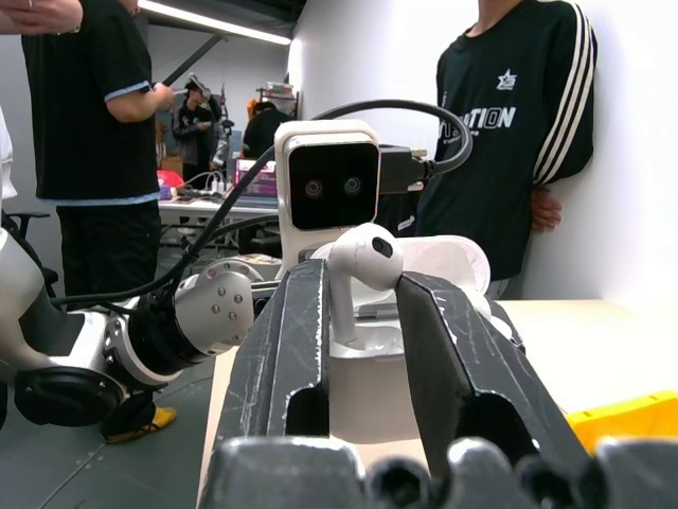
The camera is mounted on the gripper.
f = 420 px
the open case at <371, 355> further than 6 cm from cam
Yes or no?
Yes.
the spot at pixel <492, 110> further than 210 cm from cam
Yes or no?
No.
the earbuds at <360, 263> further than 4.5 cm from cam
Yes or no?
Yes.
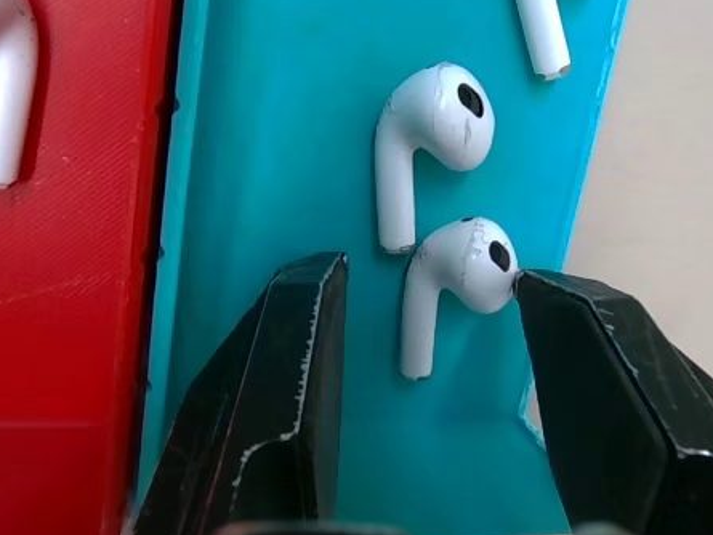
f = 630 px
the spot at pixel <374, 358> further than 20 cm from cam
Yes or no?
No.
the earbud at <452, 282> further than 6.6 cm from cam
Yes or no?
Yes.
the tray at <286, 103> further than 5 cm from cam
Yes or no?
Yes.
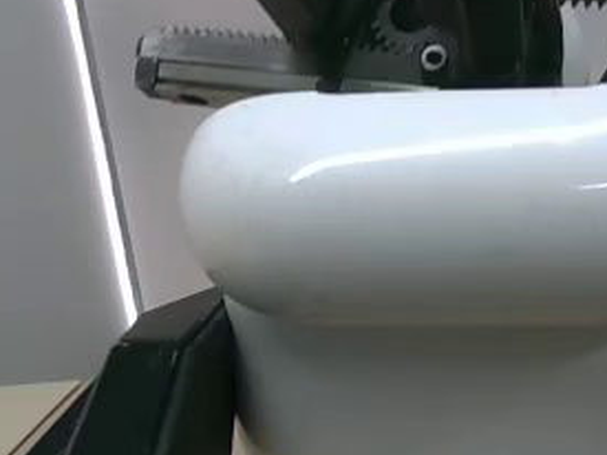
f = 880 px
the case at <460, 312> further than 4 cm from cam
Yes or no?
Yes.
the spot at pixel <261, 67> further than 28 cm from cam
Yes or no?
No.
the spot at pixel <201, 93> further than 30 cm from cam
Yes or no?
No.
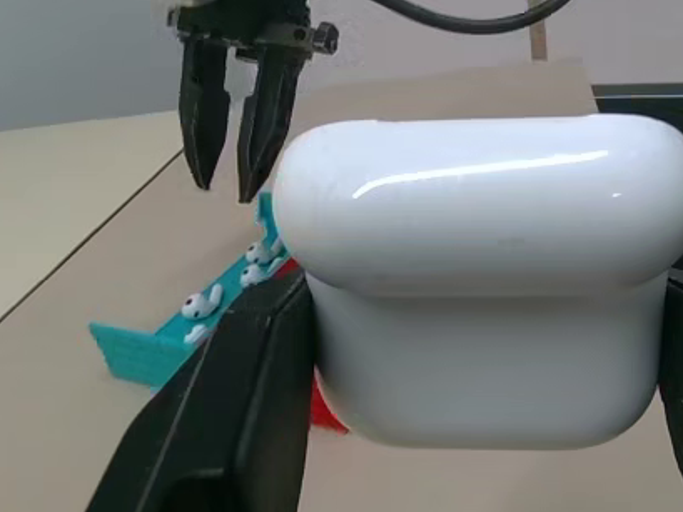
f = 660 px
the case at <495, 271> further than 13 cm from cam
Yes or no?
No.
the spot at pixel <159, 307> further than 60 cm from cam
Yes or no?
No.
the spot at pixel <391, 232> further than 3 cm from cam
Yes or no?
Yes.
